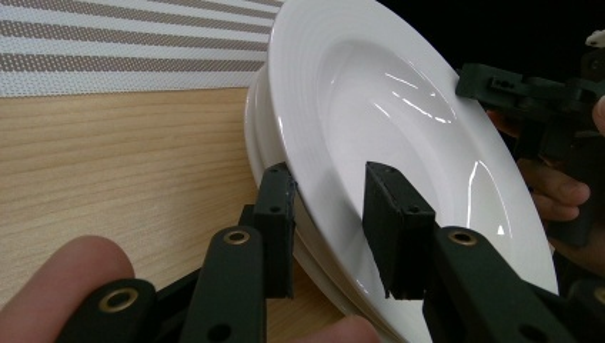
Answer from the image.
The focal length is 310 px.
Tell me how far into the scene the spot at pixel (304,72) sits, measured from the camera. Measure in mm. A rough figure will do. 127 millimetres
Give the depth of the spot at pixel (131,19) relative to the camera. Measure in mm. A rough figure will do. 193 millimetres
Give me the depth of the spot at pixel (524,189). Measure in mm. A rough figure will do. 221 millimetres
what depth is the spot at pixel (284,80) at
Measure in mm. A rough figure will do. 108 millimetres
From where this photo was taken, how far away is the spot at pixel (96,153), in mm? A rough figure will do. 136 millimetres
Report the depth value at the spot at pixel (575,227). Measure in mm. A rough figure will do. 221 millimetres
